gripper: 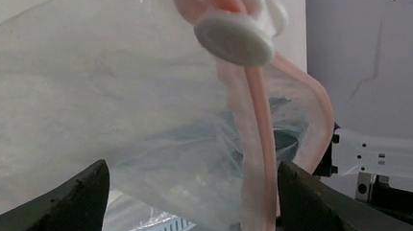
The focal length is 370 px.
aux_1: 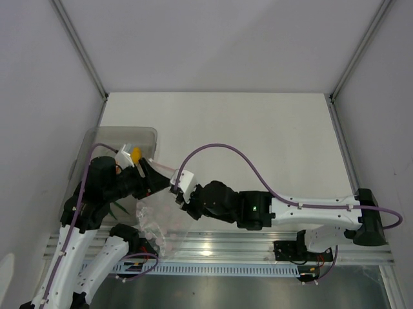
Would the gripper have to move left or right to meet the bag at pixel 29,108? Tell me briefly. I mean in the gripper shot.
That's left.
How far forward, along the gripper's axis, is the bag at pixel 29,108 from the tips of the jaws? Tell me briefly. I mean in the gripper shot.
The bag at pixel 29,108 is 14.2 cm ahead.
